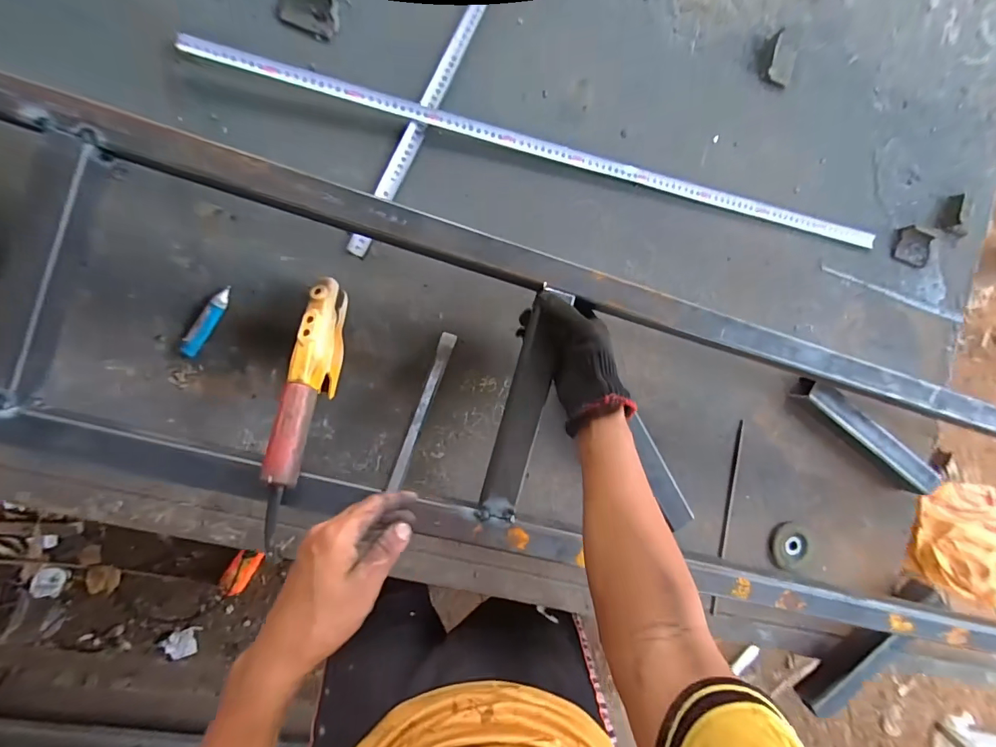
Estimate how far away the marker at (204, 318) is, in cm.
54.7
